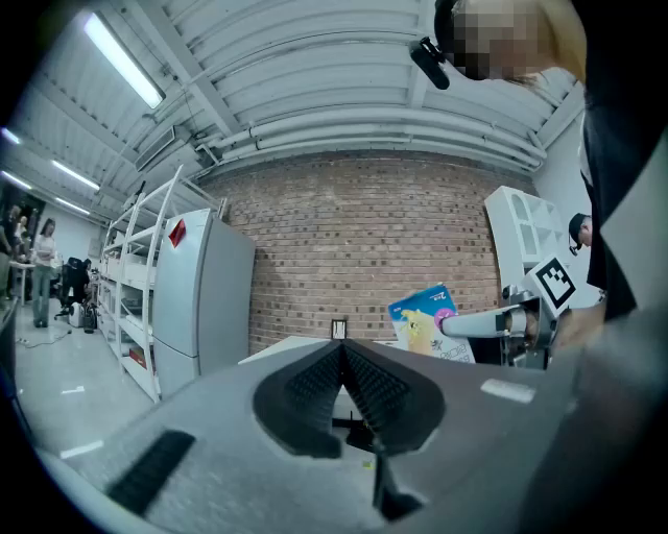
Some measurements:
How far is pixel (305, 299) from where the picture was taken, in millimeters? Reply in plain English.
From the lens, pixel (305, 299) is about 1189 millimetres away.
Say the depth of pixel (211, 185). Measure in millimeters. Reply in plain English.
Pixel (211, 185) appears at a camera distance of 1608 millimetres.
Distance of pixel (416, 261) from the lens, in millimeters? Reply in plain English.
Along the camera's viewing axis, pixel (416, 261) is 1149 millimetres out.
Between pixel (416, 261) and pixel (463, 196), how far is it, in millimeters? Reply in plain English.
Pixel (463, 196) and pixel (416, 261) are 874 millimetres apart.
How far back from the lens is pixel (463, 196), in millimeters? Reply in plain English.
Seen from the camera, pixel (463, 196) lies at a depth of 1210 millimetres.
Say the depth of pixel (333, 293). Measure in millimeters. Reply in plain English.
The estimated depth of pixel (333, 293) from the camera is 1175 millimetres.
